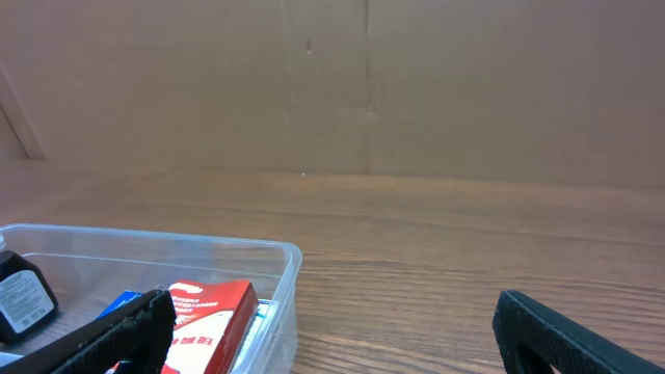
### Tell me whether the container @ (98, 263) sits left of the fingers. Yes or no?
yes

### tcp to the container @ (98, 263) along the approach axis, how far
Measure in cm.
~20.5 cm

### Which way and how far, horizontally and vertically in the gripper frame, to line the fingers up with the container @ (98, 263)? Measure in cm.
left: 23.8 cm, then down: 14.3 cm

